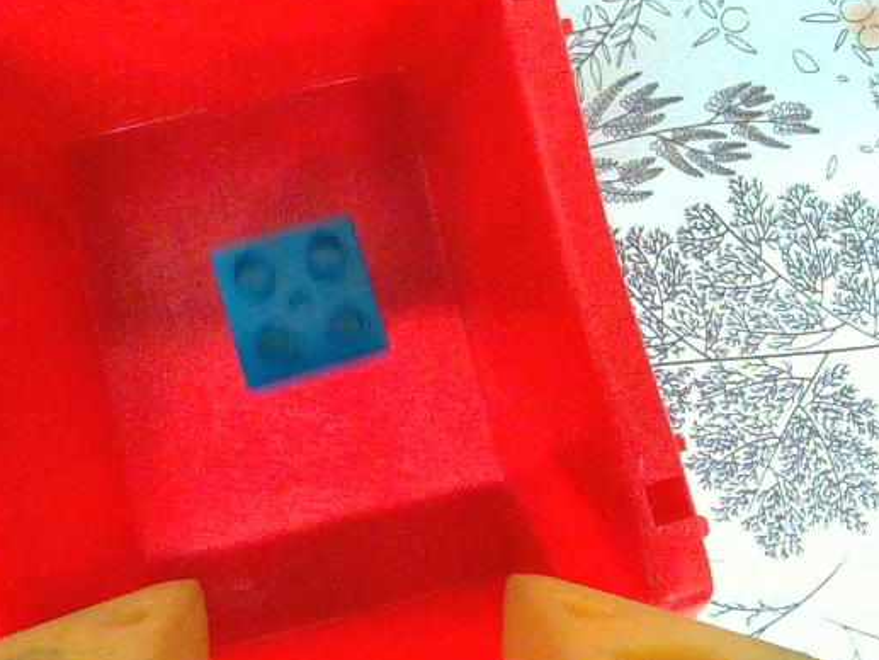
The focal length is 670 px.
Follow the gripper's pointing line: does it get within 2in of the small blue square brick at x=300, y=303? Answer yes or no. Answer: Yes
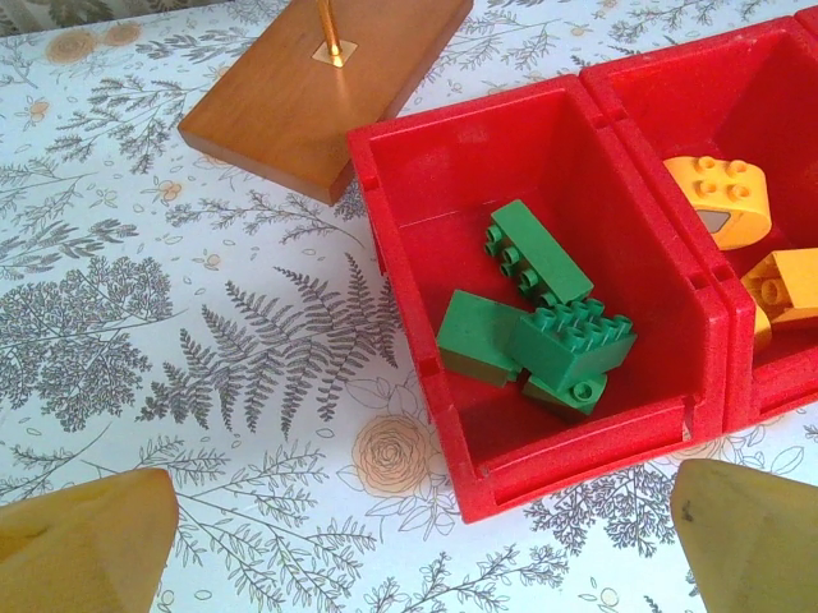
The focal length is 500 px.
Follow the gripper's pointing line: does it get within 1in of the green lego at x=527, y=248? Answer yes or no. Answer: No
